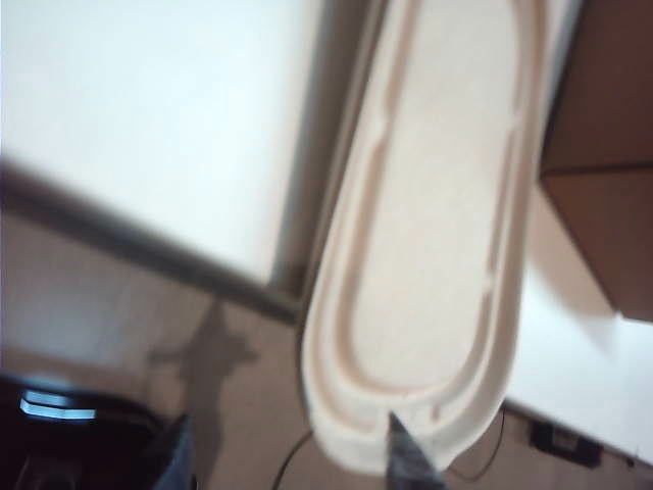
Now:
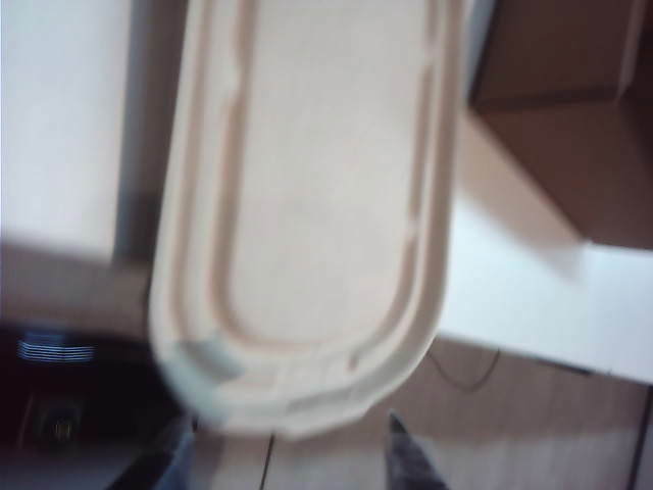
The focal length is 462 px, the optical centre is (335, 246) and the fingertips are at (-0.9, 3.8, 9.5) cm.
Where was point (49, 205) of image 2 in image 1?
[232, 230]
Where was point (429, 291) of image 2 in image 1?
[499, 348]
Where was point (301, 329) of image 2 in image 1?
[397, 373]
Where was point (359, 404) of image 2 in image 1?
[442, 457]
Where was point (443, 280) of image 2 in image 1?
[514, 337]
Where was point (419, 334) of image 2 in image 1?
[491, 391]
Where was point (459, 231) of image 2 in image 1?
[528, 290]
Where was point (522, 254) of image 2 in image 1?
[567, 322]
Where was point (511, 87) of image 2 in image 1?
[574, 158]
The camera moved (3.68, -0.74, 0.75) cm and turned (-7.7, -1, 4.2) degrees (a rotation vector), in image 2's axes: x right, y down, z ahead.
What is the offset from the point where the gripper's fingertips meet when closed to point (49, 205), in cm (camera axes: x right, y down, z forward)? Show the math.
Same point in image 1: (232, 230)
Lens distortion: small
With the camera's turn undone = (232, 230) rotated by (7.7, 1, -4.2) degrees = (236, 175)
Parallax in x = 236 − 49 = 187 px
Pixels from centre = 236 − 335 = -99 px
Depth = (focal length × move right − pixels from centre × move ahead) / parallax = (462 × 3.68 − (-99) × 0.75) / 187 = (1700.16 − (-74.25)) / 187 = 1774.41 / 187 = 9.5 cm
Right of the camera = (x − centre x) × depth / focal length = (49 − 335) × 9.5 / 462 = -5.9 cm
Down from the camera = (y − centre y) × depth / focal length = (205 − 246) × 9.5 / 462 = -0.8 cm
Offset = (right, down, depth) − fingertips = (-5.9, -0.8, 9.5) − (-0.9, 3.8, 9.5) = (-5.0, -4.6, 0.0) cm
Between the fingers? no
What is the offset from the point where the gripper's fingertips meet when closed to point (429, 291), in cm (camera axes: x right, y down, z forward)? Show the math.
Same point in image 1: (499, 348)
Lens distortion: small
With the camera's turn undone = (499, 348) rotated by (7.7, 1, -4.2) degrees = (510, 273)
Parallax in x = 510 − 429 = 81 px
Pixels from centre = 510 − 335 = 175 px
Depth = (focal length × move right − pixels from centre × move ahead) / parallax = (462 × 3.68 − 175 × 0.75) / 81 = (1700.16 − 131.25) / 81 = 1568.91 / 81 = 19.4 cm
Right of the camera = (x − centre x) × depth / focal length = (429 − 335) × 19.4 / 462 = 3.9 cm
Down from the camera = (y − centre y) × depth / focal length = (291 − 246) × 19.4 / 462 = 1.9 cm
Offset = (right, down, depth) − fingertips = (3.9, 1.9, 19.4) − (-0.9, 3.8, 9.5) = (4.8, -1.9, 9.9) cm
Between the fingers? no
